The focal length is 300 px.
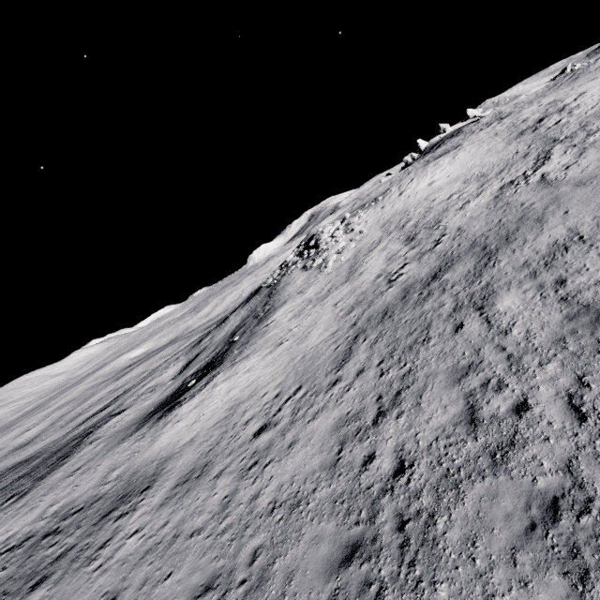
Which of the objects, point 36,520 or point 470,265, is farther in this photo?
point 36,520

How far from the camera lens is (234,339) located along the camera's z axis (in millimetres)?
26531

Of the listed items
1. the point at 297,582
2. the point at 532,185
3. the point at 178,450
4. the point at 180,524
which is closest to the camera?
the point at 297,582

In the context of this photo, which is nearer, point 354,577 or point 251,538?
point 354,577

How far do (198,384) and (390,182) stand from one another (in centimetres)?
4150

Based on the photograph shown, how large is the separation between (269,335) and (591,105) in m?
28.3

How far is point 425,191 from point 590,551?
2638cm

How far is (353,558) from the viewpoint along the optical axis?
655 cm

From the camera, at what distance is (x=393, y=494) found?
7.32m

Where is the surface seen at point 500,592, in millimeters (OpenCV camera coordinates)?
(3247, 4738, 4867)

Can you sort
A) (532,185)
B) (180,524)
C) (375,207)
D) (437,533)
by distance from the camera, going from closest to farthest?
(437,533) < (180,524) < (532,185) < (375,207)

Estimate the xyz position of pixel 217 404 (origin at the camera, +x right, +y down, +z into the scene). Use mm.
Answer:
(-4751, 6054, 17375)

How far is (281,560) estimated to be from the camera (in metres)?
7.41

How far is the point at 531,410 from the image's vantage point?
23.6 ft

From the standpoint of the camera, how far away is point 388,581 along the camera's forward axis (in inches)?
229

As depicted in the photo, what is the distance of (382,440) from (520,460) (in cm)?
343

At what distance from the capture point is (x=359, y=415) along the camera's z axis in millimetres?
10336

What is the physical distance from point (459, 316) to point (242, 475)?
10191 millimetres

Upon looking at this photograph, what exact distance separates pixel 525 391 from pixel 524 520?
3.22 metres

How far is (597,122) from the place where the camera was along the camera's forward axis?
1836 centimetres

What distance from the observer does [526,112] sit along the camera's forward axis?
32.9 metres

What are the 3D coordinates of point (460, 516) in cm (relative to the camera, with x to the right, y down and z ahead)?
(328, 441, 612)
